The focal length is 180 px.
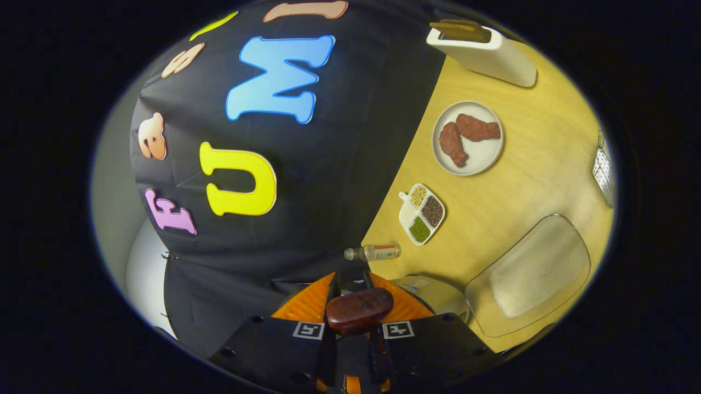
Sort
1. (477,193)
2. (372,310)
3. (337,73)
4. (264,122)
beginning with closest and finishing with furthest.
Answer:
(372,310) → (477,193) → (337,73) → (264,122)

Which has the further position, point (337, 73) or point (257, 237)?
point (257, 237)

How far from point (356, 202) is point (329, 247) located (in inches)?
12.48

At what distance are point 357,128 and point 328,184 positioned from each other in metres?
0.244

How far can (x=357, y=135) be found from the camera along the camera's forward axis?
1.745ft

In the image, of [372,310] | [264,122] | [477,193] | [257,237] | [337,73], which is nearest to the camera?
[372,310]

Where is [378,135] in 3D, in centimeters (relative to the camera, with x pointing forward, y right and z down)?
(54.2, 8.5, -24.6)

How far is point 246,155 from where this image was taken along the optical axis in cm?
47.8

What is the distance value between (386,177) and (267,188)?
0.438 metres

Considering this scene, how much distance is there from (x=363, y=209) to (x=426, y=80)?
2.082ft

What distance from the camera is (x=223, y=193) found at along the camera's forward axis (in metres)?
0.542

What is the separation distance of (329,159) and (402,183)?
268 mm

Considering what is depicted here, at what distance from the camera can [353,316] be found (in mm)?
62

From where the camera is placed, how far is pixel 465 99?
0.310 metres

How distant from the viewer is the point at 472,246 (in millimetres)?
312

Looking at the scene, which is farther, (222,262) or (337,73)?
(222,262)

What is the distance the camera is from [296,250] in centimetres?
82.8

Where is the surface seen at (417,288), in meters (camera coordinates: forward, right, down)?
(0.303, 0.134, 0.203)

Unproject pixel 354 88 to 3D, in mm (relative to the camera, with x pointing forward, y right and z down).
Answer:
(426, 7, -386)

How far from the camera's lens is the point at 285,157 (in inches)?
20.79

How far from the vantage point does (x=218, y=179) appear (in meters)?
0.510

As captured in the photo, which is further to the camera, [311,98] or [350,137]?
[350,137]

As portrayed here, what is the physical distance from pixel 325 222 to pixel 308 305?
26.15 inches
